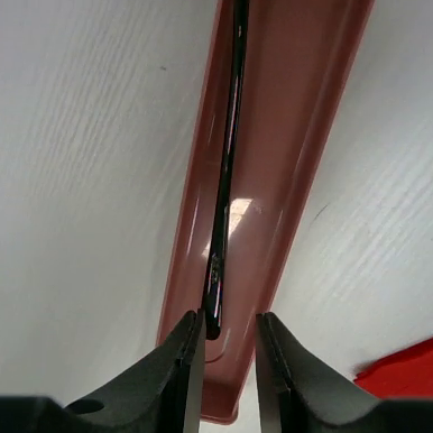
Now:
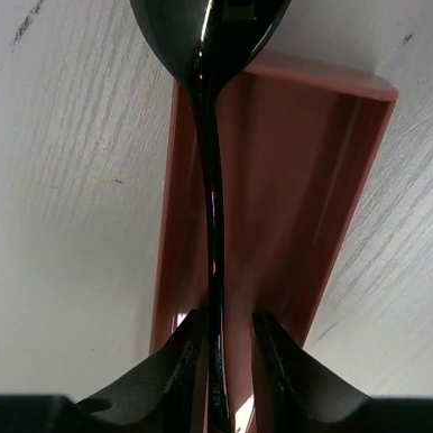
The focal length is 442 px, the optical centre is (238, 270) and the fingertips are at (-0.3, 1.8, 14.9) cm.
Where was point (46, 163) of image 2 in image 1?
[106, 50]
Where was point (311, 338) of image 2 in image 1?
[301, 229]
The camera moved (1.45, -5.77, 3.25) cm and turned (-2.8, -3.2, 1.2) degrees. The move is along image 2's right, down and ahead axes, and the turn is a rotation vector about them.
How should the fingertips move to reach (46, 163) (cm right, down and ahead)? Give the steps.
Match in image 1: (106, 50)
Lens distortion: small
Corrected for the turn = (106, 50) rotated by (2.8, 3.2, -1.2) degrees = (125, 29)
Parallax in y = 29 - 163 = -134 px
Pixels from centre = 29 - 270 = -241 px
Depth = (focal length × move down - pixels from centre × move ahead) / parallax = (442 × (-5.77) - (-241) × 3.25) / (-134) = (-2550.34 - (-783.25)) / (-134) = -1767.09 / (-134) = 13.2 cm
Right of the camera = (x - centre x) × depth / focal length = (46 - 238) × 13.2 / 442 = -5.7 cm
Down from the camera = (y - centre y) × depth / focal length = (163 - 270) × 13.2 / 442 = -3.2 cm
From the fingertips = (right, down, depth) - fingertips = (-5.7, -3.2, 13.2) - (-0.3, 1.8, 14.9) = (-5.4, -5.0, -1.7) cm
Between the fingers? no
